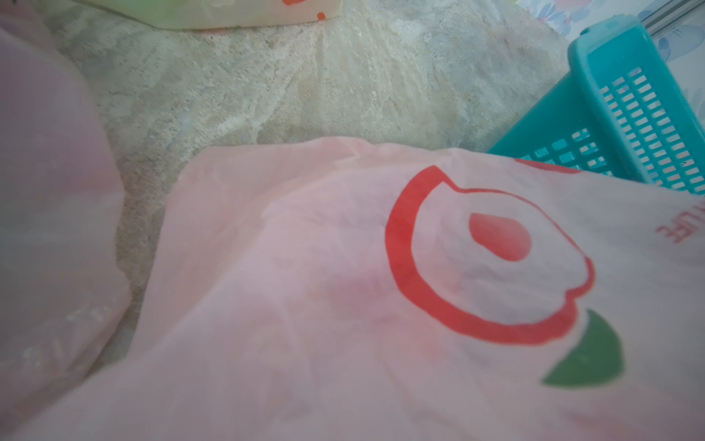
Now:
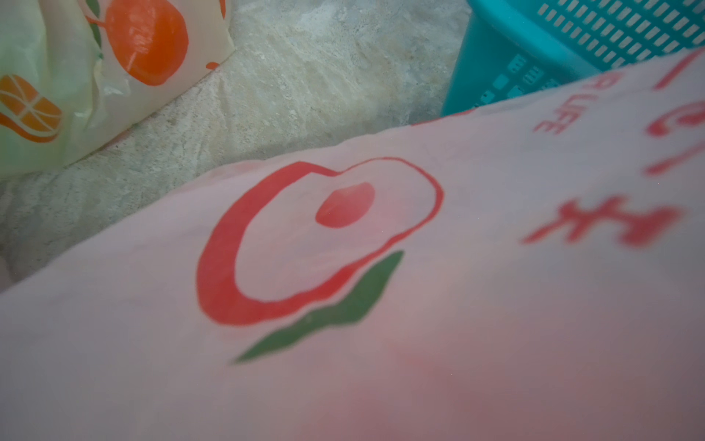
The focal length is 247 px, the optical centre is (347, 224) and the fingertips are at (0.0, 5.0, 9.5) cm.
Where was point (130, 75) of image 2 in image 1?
out of view
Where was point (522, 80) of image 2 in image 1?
[578, 149]
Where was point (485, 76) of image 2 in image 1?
[548, 135]
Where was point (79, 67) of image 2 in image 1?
out of view
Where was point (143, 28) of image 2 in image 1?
out of view
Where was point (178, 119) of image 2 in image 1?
[276, 45]
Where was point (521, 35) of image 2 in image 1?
[602, 114]
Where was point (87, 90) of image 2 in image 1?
out of view
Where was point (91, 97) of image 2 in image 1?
out of view
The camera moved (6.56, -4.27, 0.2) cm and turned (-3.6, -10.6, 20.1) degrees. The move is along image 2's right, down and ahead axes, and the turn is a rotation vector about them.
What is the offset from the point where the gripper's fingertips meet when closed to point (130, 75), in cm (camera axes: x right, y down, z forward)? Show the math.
Match in image 1: out of view, so can't triangulate
Depth ~ 14.5 cm
Right of the camera ~ -12.8 cm
Down from the camera ~ -8.2 cm
From the fingertips = (right, down, depth) - fingertips = (-12.8, -8.2, 14.5) - (0.0, 5.0, 9.5) = (-12.8, -13.2, 5.0) cm
Between the fingers? no
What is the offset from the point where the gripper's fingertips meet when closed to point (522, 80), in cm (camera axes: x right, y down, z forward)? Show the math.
Match in image 1: (578, 149)
Lens distortion: small
Corrected for the turn = (578, 149) rotated by (3.6, 10.6, -20.1) degrees = (635, 9)
Disparity in x = 635 - 522 = 113 px
Pixels from centre = 635 - 347 = 288 px
Depth = (focal length * move right - pixels from centre * move ahead) / disparity = (247 * 6.56 - 288 * 0.2) / 113 = (1620.32 - 57.6) / 113 = 1562.72 / 113 = 13.8 cm
Right of the camera ~ 9.8 cm
Down from the camera ~ -7.5 cm
From the fingertips = (right, down, depth) - fingertips = (9.8, -7.5, 13.8) - (0.0, 5.0, 9.5) = (9.8, -12.5, 4.3) cm
Between the fingers? no
